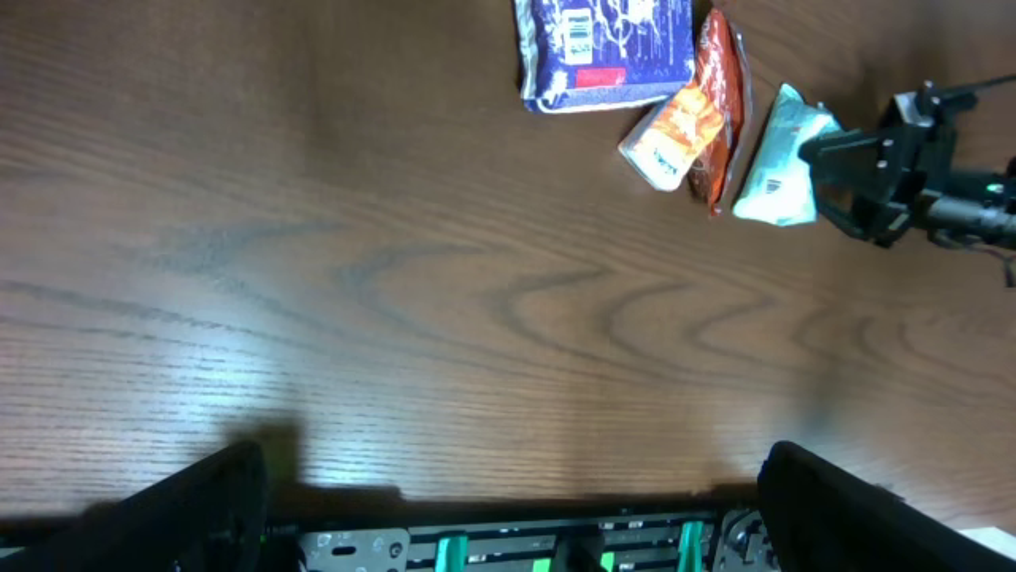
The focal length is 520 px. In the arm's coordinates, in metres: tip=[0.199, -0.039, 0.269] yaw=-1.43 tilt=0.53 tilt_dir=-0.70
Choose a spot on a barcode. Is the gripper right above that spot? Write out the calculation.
Barcode: pixel (577, 23)
Spot straight below the gripper: (344, 293)
Offset right in the picture: about 0.145 m
Offset up in the picture: about 0.180 m
Picture right, in the arm's axes = (cos(yaw), sin(yaw)) = (cos(-1.43), sin(-1.43)) = (0.140, -0.990)
Picture up, in the arm's axes = (-sin(yaw), cos(yaw)) = (0.990, 0.140)
Move = offset right * picture right + offset up * picture up = 0.145 * (0.140, -0.990) + 0.180 * (0.990, 0.140) = (0.199, -0.118) m
Target = tip + move = (0.199, -0.039) + (0.199, -0.118) = (0.398, -0.157) m
Distance to move = sqrt(0.199^2 + (-0.118)^2) = 0.231 m
Lined up (within 0.02 m)? 0.231 >= 0.02, so no
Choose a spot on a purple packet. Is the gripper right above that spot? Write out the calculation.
Purple packet: pixel (608, 48)
Spot straight below the gripper: (344, 293)
Offset right in the picture: about 0.169 m
Offset up in the picture: about 0.168 m
Picture right, in the arm's axes = (cos(yaw), sin(yaw)) = (cos(-1.43), sin(-1.43)) = (0.140, -0.990)
Picture up, in the arm's axes = (-sin(yaw), cos(yaw)) = (0.990, 0.140)
Move = offset right * picture right + offset up * picture up = 0.169 * (0.140, -0.990) + 0.168 * (0.990, 0.140) = (0.190, -0.144) m
Target = tip + move = (0.199, -0.039) + (0.190, -0.144) = (0.389, -0.183) m
Distance to move = sqrt(0.190^2 + (-0.144)^2) = 0.238 m
Lined up (within 0.02 m)? 0.238 >= 0.02, so no
